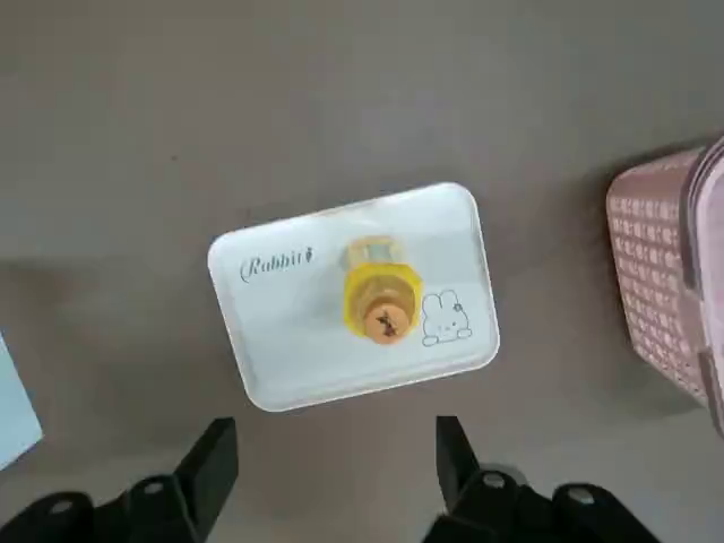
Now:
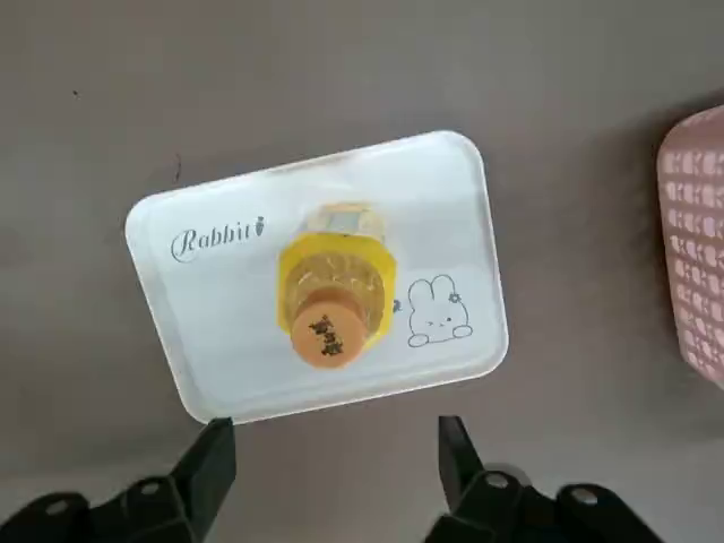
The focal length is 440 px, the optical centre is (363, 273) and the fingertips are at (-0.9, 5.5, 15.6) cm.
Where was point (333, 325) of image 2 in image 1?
[390, 318]
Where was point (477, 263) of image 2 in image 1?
[474, 280]
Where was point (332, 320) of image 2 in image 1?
[389, 316]
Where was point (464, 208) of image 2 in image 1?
[463, 239]
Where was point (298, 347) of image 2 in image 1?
[369, 333]
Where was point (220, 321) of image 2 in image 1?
[277, 328]
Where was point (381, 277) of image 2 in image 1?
[414, 290]
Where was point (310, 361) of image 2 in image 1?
[376, 340]
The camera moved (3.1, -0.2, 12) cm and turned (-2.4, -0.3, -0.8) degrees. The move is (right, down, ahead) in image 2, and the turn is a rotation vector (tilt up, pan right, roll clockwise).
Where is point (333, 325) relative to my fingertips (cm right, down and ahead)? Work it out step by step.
Same point in image 1: (390, 318)
Lens distortion: small
Without the rotation = (390, 318) rotated by (2.4, 0.3, 0.8) degrees = (392, 300)
Parallax in x = 392 - 333 = 59 px
Pixels from centre = 392 - 363 = 29 px
Depth = (focal length * move right - pixels from centre * move ahead) / parallax = (440 * 3.1 - 29 * 12) / 59 = (1364 - 348) / 59 = 1016 / 59 = 17.2 cm
Right of the camera = (x - centre x) * depth / focal length = (333 - 363) * 17.2 / 440 = -1.2 cm
Down from the camera = (y - centre y) * depth / focal length = (325 - 273) * 17.2 / 440 = 2.0 cm
Offset = (right, down, depth) - fingertips = (-1.2, 2.0, 17.2) - (-0.9, 5.5, 15.6) = (-0.3, -3.5, 1.6) cm
Is that point where the fingertips would close? no
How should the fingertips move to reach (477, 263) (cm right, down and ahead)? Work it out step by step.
Same point in image 1: (474, 280)
Lens distortion: small
Without the rotation = (474, 280) rotated by (2.4, 0.3, 0.8) degrees = (476, 263)
Parallax in x = 476 - 477 = -1 px, too small to triangulate
Depth by eye ~ 38.4 cm
Right of the camera = (x - centre x) * depth / focal length = (477 - 363) * 38.4 / 440 = 9.9 cm
Down from the camera = (y - centre y) * depth / focal length = (263 - 273) * 38.4 / 440 = -0.9 cm
Offset = (right, down, depth) - fingertips = (9.9, -0.9, 38.4) - (-0.9, 5.5, 15.6) = (10.8, -6.4, 22.8) cm
Is that point where the fingertips would close? no
